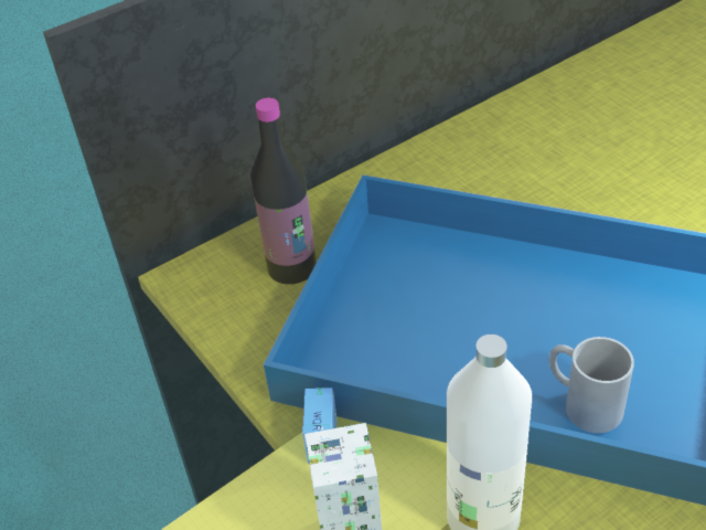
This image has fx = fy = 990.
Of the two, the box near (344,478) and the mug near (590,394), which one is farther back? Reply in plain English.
Of the box near (344,478) and the mug near (590,394), the one with the larger depth is the mug.
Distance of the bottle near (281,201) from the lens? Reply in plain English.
Relative to the camera, the bottle near (281,201) sits at a depth of 1.4 m.
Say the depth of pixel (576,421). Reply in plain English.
The camera sees pixel (576,421) at a depth of 1.3 m.
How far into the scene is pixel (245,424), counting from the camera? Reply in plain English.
Pixel (245,424) is at a depth of 2.0 m.
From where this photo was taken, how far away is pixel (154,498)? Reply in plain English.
From where the picture was taken, pixel (154,498) is about 2.2 m away.
